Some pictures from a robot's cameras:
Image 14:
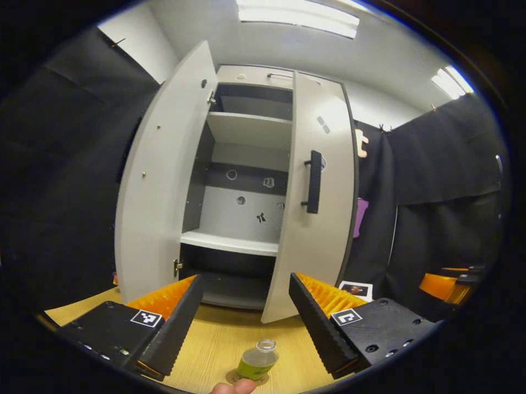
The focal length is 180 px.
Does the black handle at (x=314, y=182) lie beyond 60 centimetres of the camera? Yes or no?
No.

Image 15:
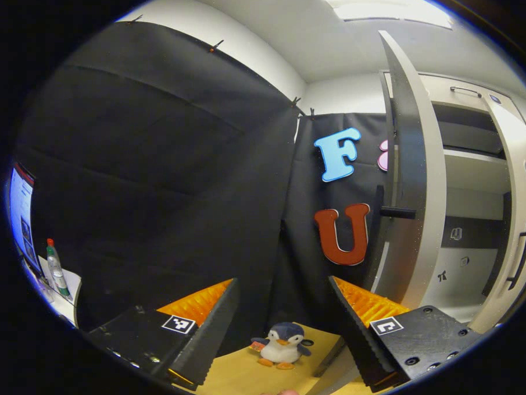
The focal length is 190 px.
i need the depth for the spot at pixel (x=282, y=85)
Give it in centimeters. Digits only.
165.6

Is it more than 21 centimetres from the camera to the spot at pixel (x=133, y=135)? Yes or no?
Yes.

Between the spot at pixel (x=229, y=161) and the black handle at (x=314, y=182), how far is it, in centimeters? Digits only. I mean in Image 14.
45.3

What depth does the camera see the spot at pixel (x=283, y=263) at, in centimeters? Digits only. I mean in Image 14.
34.7

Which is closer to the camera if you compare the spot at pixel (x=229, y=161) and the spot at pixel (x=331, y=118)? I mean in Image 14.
spot at pixel (x=331, y=118)

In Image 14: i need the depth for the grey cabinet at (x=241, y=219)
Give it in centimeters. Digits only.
70.8

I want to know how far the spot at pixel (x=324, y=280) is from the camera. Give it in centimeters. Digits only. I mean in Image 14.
40.1

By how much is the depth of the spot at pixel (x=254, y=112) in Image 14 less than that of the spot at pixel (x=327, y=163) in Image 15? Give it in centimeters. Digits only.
29.6

